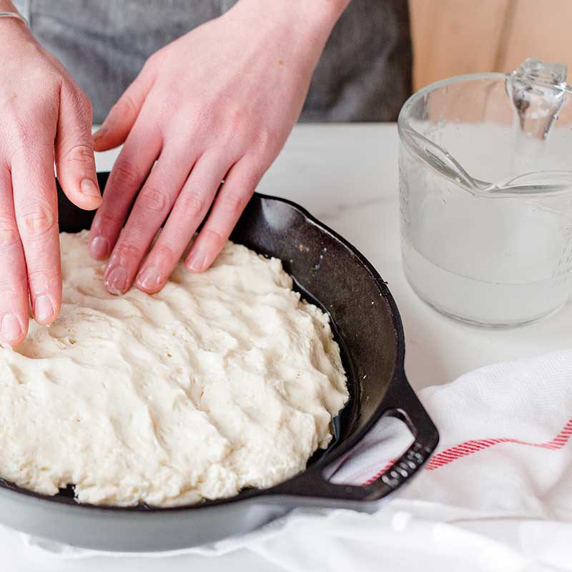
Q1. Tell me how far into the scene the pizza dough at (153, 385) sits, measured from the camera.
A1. Approx. 620 mm

